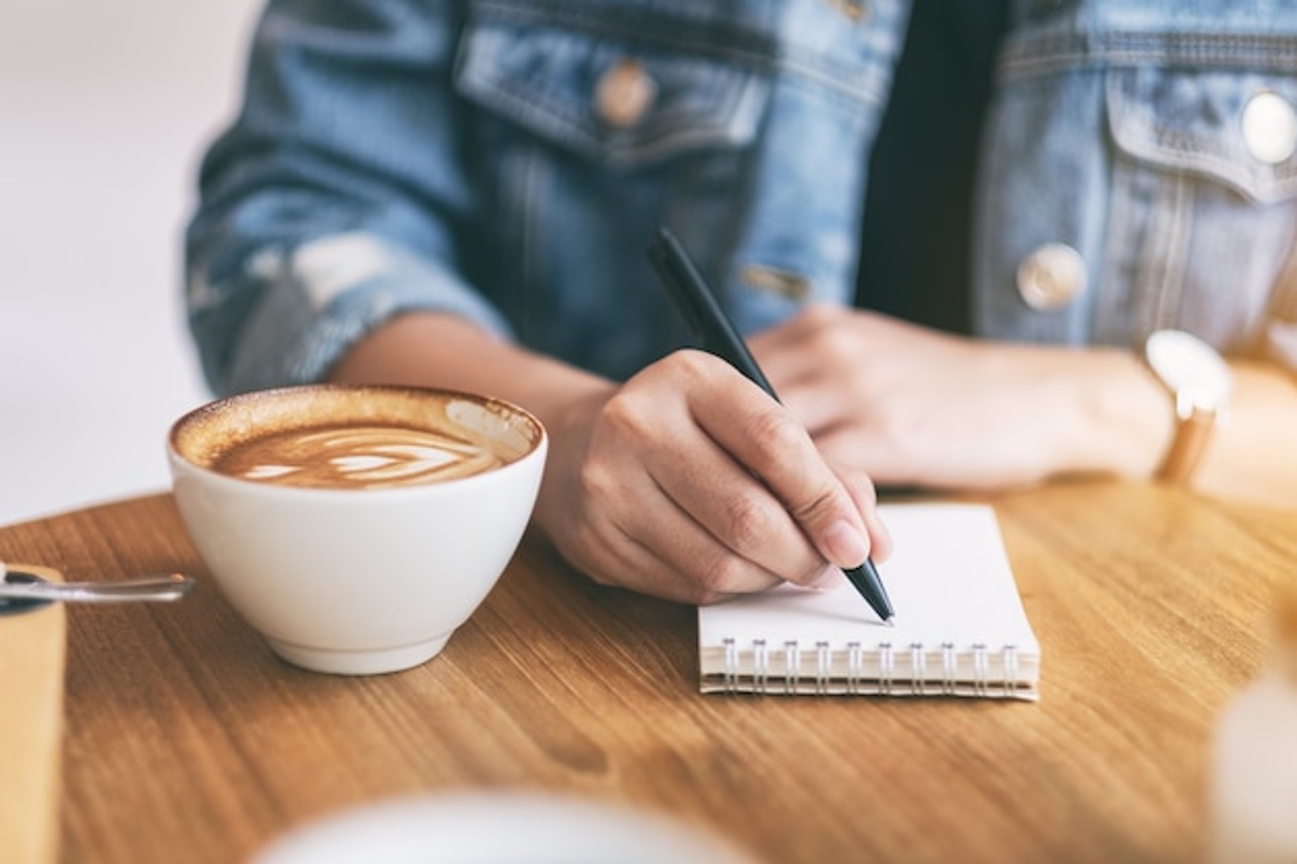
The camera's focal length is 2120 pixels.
Query: Quick check: the white coffee cup at column 355, row 514 wider than 0.047m? Write 1 for yes and 0 for no.
Result: 1
Query: From end to end, how long is the cup rim at column 340, row 386?
Result: 0.100m, roughly.
Query: Which has the lower depth value, the white coffee cup at column 355, row 514 or the black pen at column 740, row 361?
Result: That's the white coffee cup.
Query: Identify whichever of the watch at column 1188, row 394 and the cup rim at column 340, row 386 lies farther from the camera.
Result: The watch, by depth.
